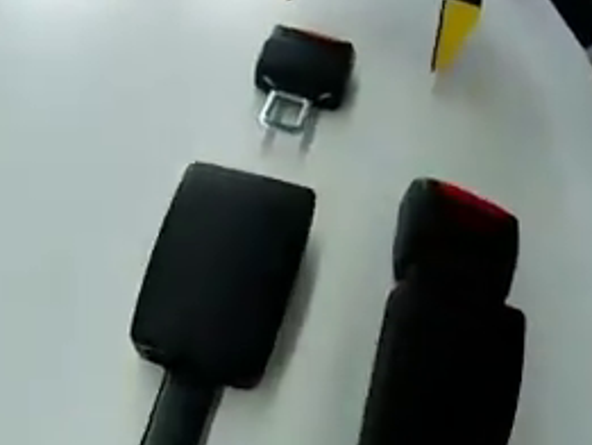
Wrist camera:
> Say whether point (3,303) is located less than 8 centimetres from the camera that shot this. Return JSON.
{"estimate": false}
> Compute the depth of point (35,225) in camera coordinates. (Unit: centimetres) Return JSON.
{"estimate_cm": 17.2}
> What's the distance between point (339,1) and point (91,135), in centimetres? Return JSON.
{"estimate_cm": 22.1}
